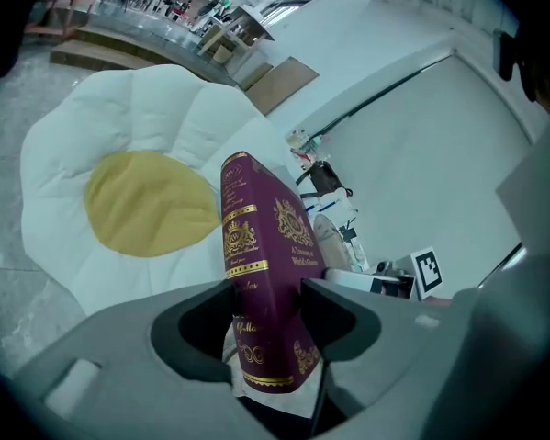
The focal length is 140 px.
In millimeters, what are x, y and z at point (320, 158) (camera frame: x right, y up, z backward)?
(378, 501, -1044)

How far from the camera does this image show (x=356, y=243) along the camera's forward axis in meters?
0.894

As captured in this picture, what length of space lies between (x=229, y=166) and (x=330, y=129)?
1378 millimetres

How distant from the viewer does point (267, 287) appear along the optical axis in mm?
86

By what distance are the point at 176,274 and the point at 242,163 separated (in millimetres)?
306

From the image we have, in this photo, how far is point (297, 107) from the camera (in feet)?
3.203

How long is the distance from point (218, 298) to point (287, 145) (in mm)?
1177

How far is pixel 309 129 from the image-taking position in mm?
1064

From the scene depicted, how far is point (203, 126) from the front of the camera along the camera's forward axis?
40.6cm

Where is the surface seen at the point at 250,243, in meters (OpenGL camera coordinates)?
(-0.017, -0.017, -0.097)

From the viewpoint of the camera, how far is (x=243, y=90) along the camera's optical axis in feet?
4.339

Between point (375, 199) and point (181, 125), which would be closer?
point (181, 125)

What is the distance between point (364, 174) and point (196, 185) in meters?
1.111

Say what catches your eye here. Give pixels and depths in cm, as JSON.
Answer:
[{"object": "book", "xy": [264, 254], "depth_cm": 9.4}, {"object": "sofa", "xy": [144, 200], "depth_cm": 26.6}]

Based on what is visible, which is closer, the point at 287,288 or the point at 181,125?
the point at 287,288

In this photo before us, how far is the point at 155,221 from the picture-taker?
278 millimetres

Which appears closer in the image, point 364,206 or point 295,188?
point 295,188

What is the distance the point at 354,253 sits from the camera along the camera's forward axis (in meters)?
0.867
